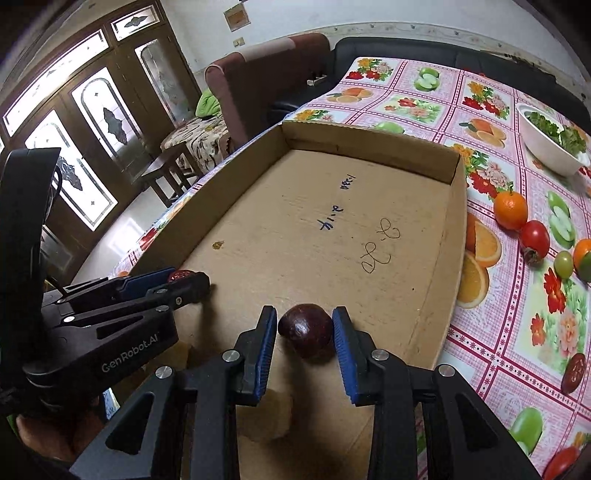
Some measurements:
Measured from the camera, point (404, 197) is 176 millimetres away.
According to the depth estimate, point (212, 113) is 1856 millimetres from the camera.
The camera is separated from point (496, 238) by 137 millimetres.
